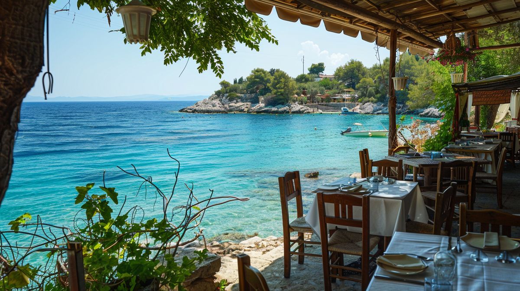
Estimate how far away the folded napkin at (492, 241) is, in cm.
201.8
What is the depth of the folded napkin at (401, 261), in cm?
184.8
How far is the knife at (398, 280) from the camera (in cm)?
169.5
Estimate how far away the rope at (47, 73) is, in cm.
99.9
